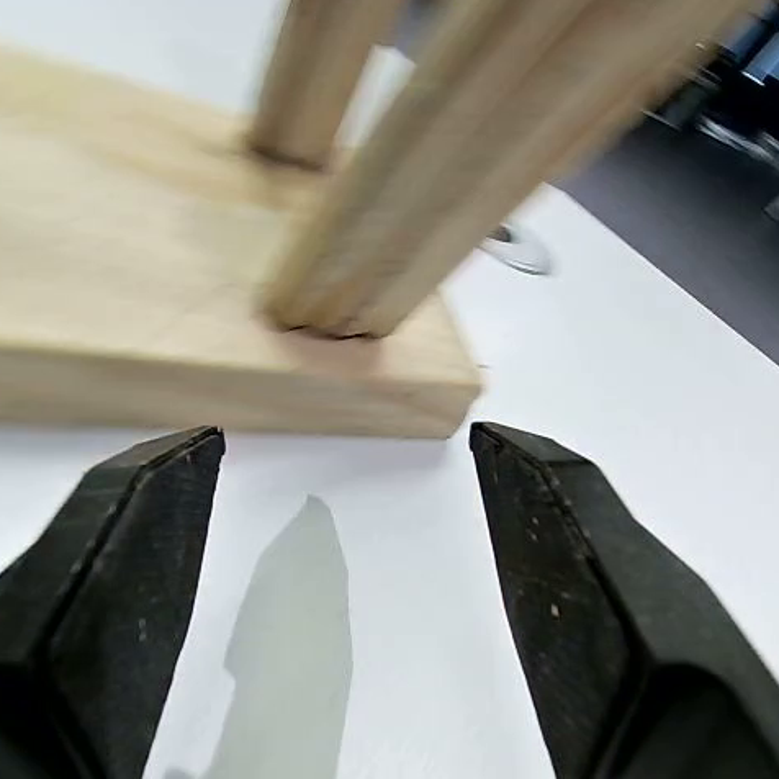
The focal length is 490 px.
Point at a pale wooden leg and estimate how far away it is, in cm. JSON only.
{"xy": [529, 82], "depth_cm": 8.8}
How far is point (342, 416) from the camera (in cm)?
15.1
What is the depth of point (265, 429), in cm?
14.7
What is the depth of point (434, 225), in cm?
11.6
